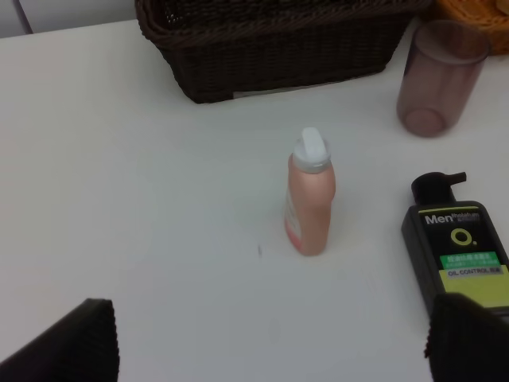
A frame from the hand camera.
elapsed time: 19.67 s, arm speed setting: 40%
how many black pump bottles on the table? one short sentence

There is one black pump bottle.

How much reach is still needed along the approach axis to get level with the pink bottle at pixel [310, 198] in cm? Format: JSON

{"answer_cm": 22.3}

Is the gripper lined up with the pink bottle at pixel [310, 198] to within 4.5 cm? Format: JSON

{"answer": false}

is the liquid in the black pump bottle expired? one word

Unknown

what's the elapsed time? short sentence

The elapsed time is 19.67 s.

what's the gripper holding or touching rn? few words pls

Nothing, it's empty

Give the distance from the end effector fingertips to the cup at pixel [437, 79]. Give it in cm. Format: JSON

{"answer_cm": 37.1}

